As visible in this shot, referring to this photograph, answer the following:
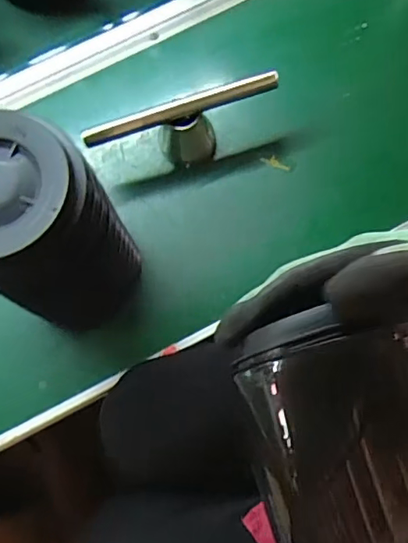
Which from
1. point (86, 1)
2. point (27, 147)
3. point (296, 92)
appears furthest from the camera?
point (86, 1)

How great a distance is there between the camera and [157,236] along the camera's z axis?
1.852 ft

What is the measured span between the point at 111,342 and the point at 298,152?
28.8 centimetres

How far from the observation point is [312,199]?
55.5cm

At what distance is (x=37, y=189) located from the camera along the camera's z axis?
0.37 metres

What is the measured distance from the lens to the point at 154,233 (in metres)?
0.57

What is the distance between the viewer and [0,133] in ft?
1.23

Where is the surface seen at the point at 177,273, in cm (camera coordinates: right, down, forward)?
(-2.6, 0.4, 55.1)

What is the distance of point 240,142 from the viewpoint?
0.58 meters

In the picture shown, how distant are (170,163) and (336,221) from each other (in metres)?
0.19

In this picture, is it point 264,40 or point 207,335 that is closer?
point 207,335

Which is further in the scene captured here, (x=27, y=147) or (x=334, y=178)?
(x=334, y=178)

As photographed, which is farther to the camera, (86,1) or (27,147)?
(86,1)

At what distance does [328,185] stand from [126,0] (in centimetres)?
35.0

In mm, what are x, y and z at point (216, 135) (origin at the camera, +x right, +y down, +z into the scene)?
(16, -148, 580)

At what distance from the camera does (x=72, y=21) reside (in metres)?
0.67

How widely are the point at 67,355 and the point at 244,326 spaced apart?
0.31 metres

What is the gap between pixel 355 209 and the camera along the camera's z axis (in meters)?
0.55

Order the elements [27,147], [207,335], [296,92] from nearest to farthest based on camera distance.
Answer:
[27,147] < [207,335] < [296,92]

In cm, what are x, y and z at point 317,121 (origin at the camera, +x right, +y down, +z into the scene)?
(13.0, -16.7, 58.6)

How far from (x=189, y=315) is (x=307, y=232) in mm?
153

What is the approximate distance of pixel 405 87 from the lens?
1.982ft

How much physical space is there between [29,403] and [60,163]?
0.870ft
